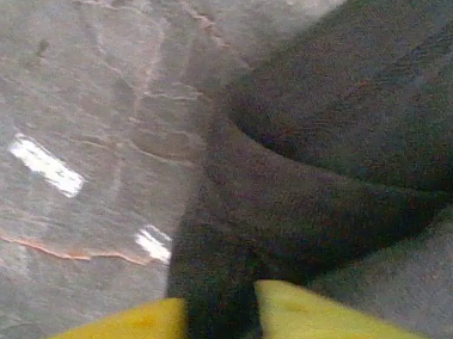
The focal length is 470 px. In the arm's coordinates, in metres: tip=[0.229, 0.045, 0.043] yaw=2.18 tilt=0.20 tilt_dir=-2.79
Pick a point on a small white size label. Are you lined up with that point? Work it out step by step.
Small white size label: pixel (24, 149)
Going straight down, the gripper lands at: (212, 237)
Error right in the picture: about -0.049 m
Error up in the picture: about 0.023 m
Picture right, in the arm's axes = (cos(yaw), sin(yaw)) = (cos(2.18), sin(2.18)) = (-0.572, 0.820)
Picture up, in the arm's axes = (-sin(yaw), cos(yaw)) = (-0.820, -0.572)
Move = error right * picture right + error up * picture up = -0.049 * (-0.572, 0.820) + 0.023 * (-0.820, -0.572) = (0.009, -0.053) m
New position = tip + move = (0.229, 0.045) + (0.009, -0.053) = (0.238, -0.008) m
Length of the move = sqrt(0.009^2 + (-0.053)^2) = 0.054 m
Lined up (within 0.02 m)? 0.054 >= 0.02, so no
